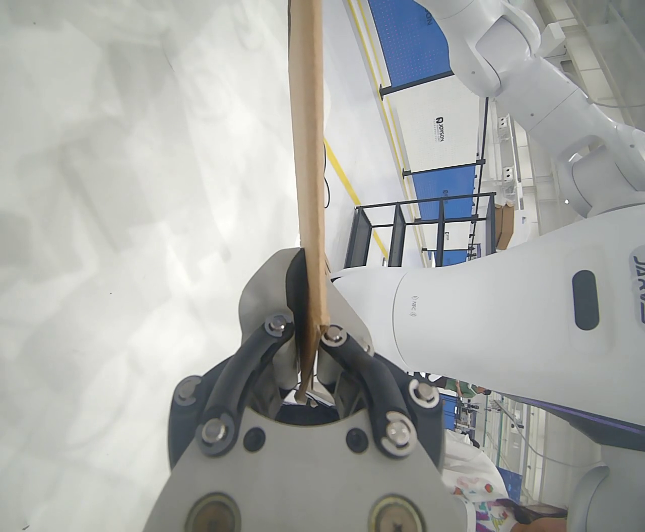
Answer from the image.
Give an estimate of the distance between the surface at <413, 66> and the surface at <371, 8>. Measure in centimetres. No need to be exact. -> 69 centimetres
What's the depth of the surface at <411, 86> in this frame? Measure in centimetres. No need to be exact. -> 266 centimetres
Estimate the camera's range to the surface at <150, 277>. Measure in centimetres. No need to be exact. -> 23 centimetres
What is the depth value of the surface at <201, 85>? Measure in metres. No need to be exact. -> 0.27 metres
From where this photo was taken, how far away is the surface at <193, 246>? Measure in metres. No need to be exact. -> 0.27 metres
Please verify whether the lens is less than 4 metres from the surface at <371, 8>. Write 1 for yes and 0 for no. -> 1
